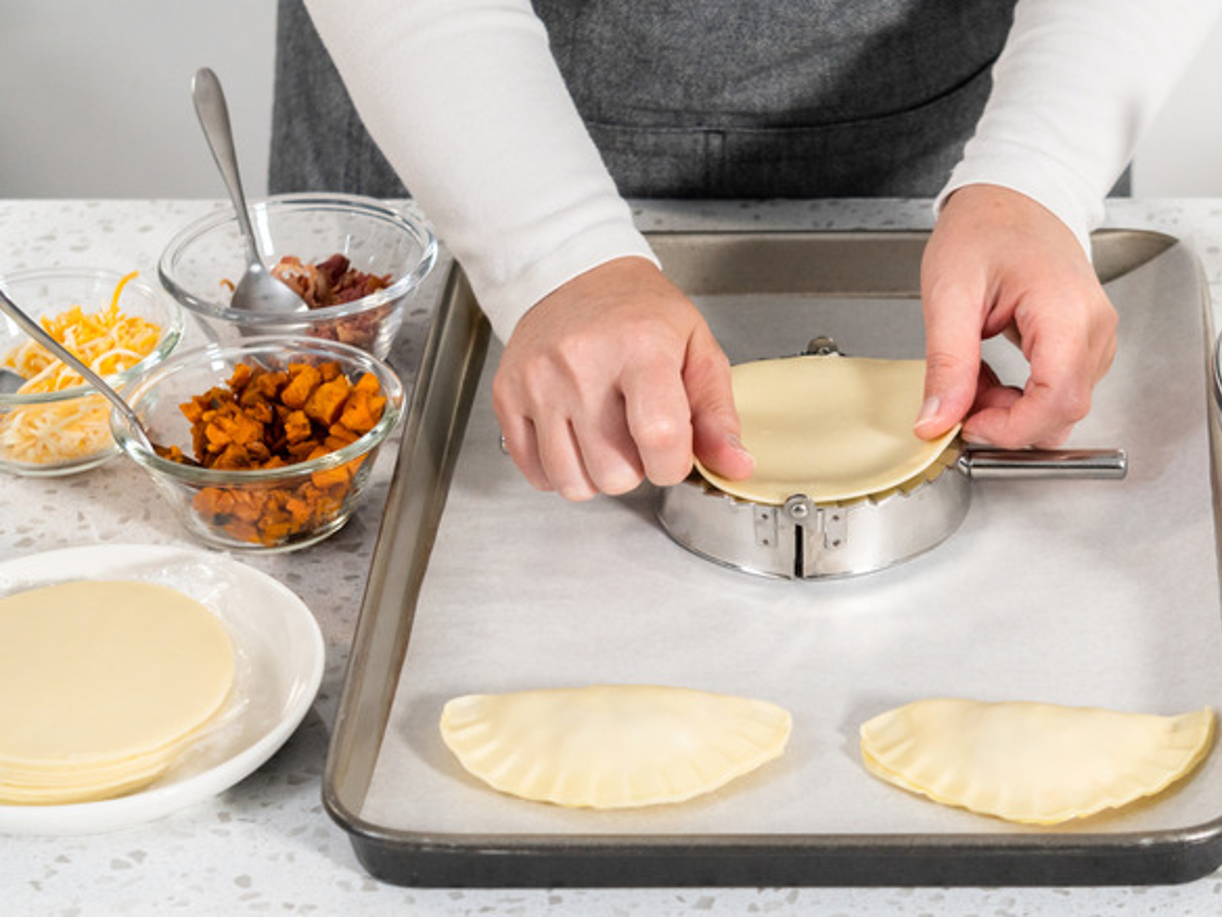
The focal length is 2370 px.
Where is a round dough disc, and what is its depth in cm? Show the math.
Pixel: (829, 428)
Endpoints: (699, 463), (955, 428)
Span in pixels = √((955 − 699)² + (463 − 428)²) = 258 px
Real span ≈ 10.8 cm
Depth = focal length × real span / span in pixels = 2370 × 10.8 / 258 = 99.2 cm
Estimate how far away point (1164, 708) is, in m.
0.894
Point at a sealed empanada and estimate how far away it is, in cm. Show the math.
Pixel: (614, 744)
Endpoints: (442, 740), (785, 740)
Span in pixels = 785 − 442 = 343 px
Real span ≈ 12.5 cm
Depth = focal length × real span / span in pixels = 2370 × 12.5 / 343 = 86.4 cm
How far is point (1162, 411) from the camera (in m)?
1.048
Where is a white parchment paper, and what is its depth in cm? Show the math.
Pixel: (840, 637)
Endpoints: (400, 687), (1210, 530)
Span in pixels = √((1210 − 400)² + (687 − 530)²) = 825 px
Real span ≈ 32.9 cm
Depth = focal length × real span / span in pixels = 2370 × 32.9 / 825 = 94.5 cm
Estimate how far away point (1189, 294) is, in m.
1.100
